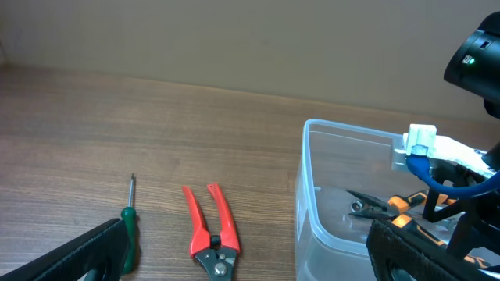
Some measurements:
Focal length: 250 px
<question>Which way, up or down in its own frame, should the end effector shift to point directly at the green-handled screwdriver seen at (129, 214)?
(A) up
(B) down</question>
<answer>(B) down</answer>
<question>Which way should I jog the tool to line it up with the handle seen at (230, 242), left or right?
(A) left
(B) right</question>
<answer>(A) left</answer>
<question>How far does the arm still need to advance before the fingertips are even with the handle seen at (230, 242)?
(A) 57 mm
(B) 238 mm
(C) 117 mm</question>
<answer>(C) 117 mm</answer>
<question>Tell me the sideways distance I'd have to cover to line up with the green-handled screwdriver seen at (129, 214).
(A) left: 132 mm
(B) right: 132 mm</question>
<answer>(A) left: 132 mm</answer>
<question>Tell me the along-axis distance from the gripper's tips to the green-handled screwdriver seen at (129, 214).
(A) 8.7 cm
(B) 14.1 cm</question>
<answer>(B) 14.1 cm</answer>
